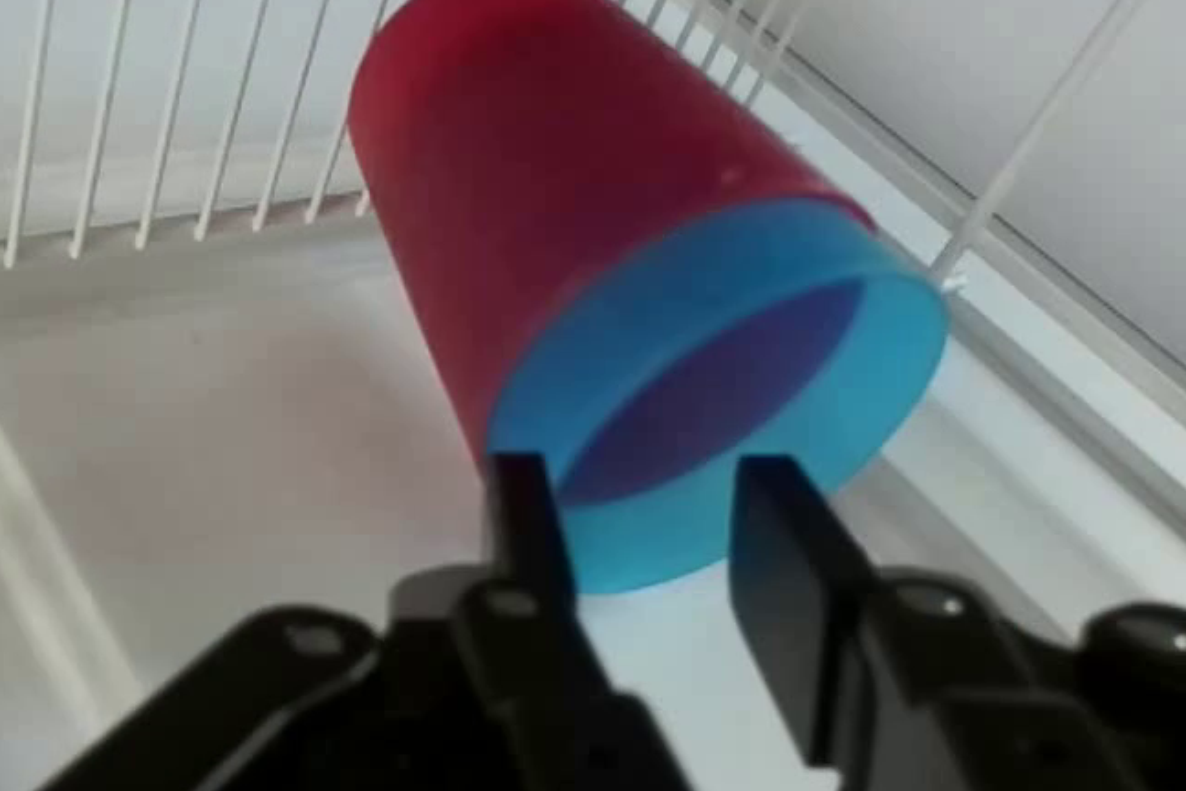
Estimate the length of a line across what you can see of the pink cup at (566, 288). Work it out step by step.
Real size ≈ 6.2 cm
Opposite edges: (444, 386), (767, 128)
Size in the image = √((767 − 444)² + (386 − 128)²) = 413 px
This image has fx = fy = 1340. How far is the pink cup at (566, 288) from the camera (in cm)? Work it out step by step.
Depth = focal length × real size ÷ size in the image = 1340 × 6.2 ÷ 413 = 20.1 cm
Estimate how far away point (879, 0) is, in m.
0.99
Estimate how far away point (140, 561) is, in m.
0.22
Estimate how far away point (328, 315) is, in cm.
27.8
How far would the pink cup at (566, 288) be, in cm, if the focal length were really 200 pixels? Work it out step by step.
Depth = focal length × real size ÷ size in the image = 200 × 6.2 ÷ 413 = 3.0 cm
